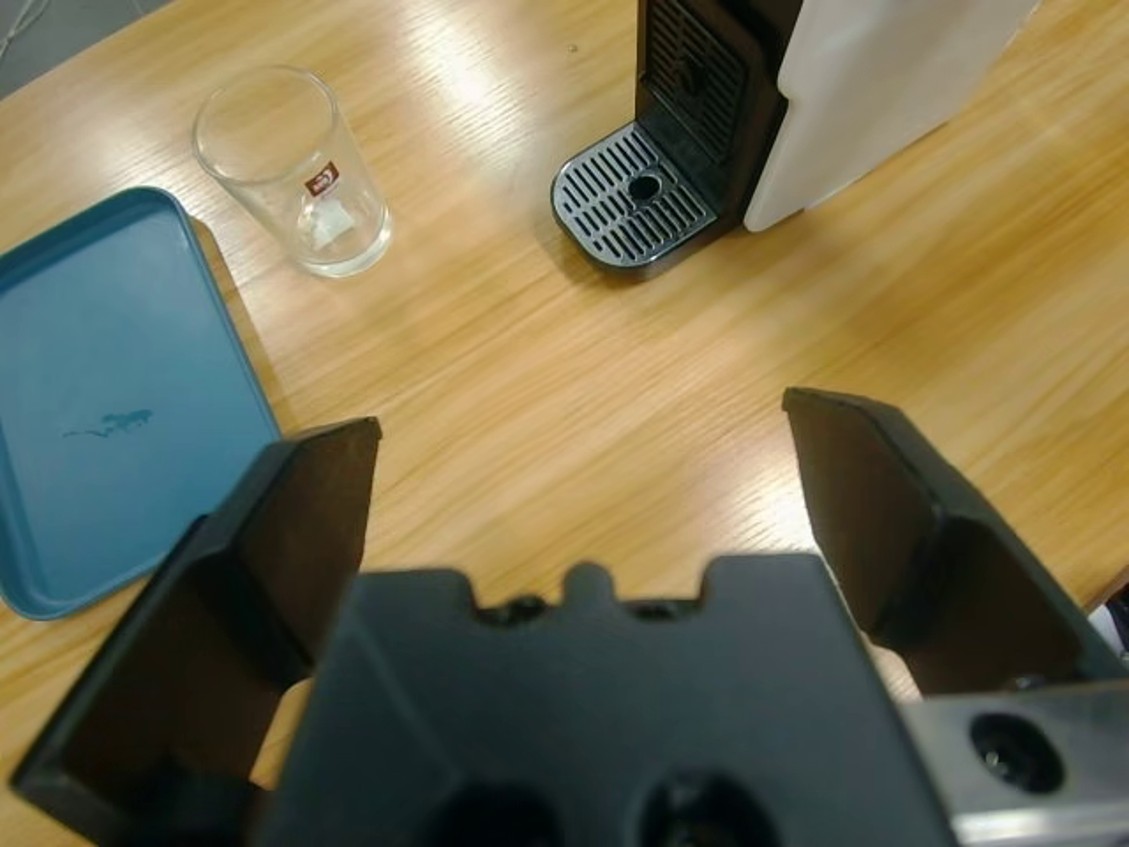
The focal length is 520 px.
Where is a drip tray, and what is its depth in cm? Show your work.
Pixel: (625, 202)
Opposite edges: (578, 244), (672, 164)
Size in pixels = √((672 - 578)² + (244 - 164)²) = 123 px
Actual size ≈ 7.4 cm
Depth = focal length · actual size / size in pixels = 520 · 7.4 / 123 = 31.3 cm
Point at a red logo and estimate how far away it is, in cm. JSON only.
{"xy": [327, 177], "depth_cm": 25.8}
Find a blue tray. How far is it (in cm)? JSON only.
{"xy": [134, 413], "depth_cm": 30.7}
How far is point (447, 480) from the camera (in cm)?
29.6
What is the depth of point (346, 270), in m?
0.321
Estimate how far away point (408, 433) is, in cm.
30.3
